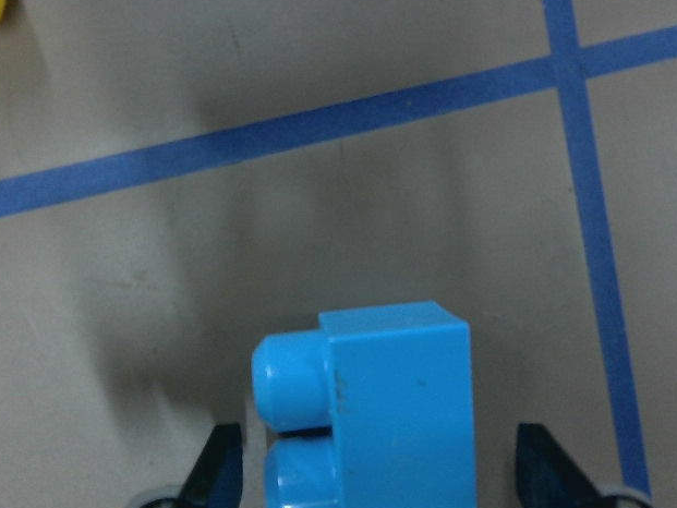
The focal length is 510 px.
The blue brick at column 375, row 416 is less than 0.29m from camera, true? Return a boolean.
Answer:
True
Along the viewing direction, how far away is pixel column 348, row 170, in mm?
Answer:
About 154mm.
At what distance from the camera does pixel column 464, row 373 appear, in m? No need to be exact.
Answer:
About 0.13m.
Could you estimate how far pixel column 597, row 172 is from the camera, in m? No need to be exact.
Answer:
About 0.16m.
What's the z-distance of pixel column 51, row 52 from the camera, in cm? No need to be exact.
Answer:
About 14cm.
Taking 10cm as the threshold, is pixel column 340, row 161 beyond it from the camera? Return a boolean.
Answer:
True
